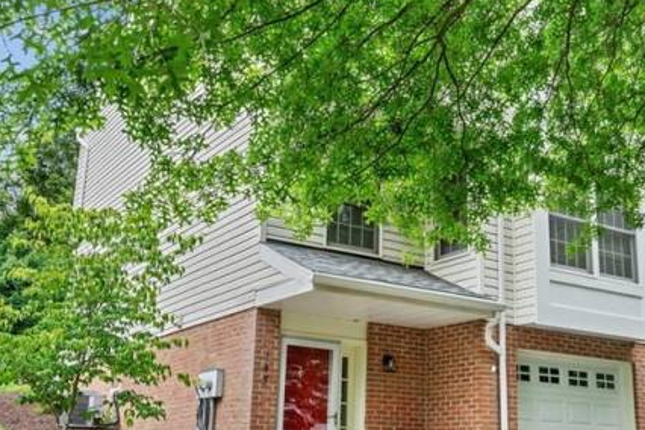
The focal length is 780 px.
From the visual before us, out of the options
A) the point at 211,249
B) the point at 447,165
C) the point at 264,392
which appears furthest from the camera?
the point at 211,249

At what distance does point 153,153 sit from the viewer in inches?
228

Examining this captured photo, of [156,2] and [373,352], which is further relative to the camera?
[373,352]

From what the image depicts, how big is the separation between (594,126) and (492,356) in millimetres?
5314

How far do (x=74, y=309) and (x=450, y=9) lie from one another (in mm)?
6509

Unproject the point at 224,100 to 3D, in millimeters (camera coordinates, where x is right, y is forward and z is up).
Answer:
(-637, 5263, 756)

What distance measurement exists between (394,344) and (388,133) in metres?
6.42

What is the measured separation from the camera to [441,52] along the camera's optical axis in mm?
5385

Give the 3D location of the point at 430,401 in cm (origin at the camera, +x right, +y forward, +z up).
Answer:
(164, 1169, -282)

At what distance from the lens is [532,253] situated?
11.2m

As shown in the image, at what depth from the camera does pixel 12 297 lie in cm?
2372

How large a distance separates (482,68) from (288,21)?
1941 millimetres

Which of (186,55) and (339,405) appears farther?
(339,405)

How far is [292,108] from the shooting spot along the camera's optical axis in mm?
5430

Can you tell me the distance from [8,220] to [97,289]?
21448mm

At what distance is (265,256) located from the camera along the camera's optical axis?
34.8ft

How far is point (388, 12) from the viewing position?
5.14m

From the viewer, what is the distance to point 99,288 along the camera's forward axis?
32.0 ft

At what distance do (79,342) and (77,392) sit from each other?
2.62ft

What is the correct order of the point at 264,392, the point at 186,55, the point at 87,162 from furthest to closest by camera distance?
the point at 87,162 → the point at 264,392 → the point at 186,55

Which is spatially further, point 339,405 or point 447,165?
point 339,405

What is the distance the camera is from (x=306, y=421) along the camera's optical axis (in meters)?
11.1

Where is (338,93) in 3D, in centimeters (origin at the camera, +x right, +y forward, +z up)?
(11, 534, 83)
